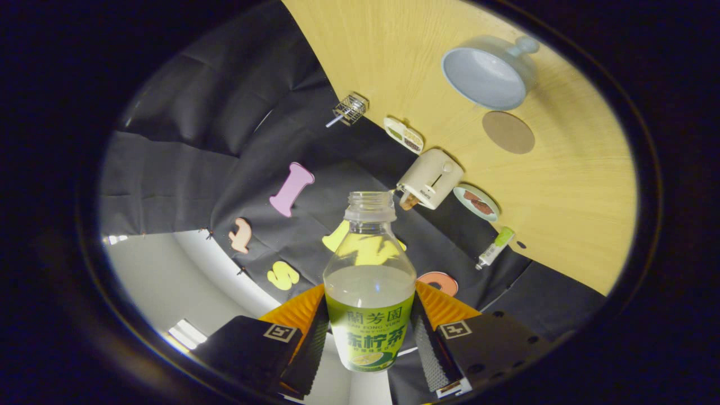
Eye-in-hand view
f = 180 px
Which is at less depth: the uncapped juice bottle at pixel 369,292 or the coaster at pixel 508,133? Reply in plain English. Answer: Comparing the uncapped juice bottle at pixel 369,292 with the coaster at pixel 508,133, the nearer to the camera is the uncapped juice bottle.
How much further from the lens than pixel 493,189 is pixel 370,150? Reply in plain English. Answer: Along the optical axis, pixel 370,150 lies beyond pixel 493,189 by 26.7 centimetres.
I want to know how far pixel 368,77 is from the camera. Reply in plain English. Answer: In camera coordinates, pixel 368,77 has a depth of 39.1 centimetres.
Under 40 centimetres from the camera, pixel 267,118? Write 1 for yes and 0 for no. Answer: 0
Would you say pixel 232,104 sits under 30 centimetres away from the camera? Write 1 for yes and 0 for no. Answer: 0
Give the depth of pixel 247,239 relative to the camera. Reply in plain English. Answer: Pixel 247,239 sits 90.7 centimetres from the camera.
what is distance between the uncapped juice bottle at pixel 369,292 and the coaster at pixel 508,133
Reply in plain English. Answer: The distance from the uncapped juice bottle at pixel 369,292 to the coaster at pixel 508,133 is 37.0 centimetres.
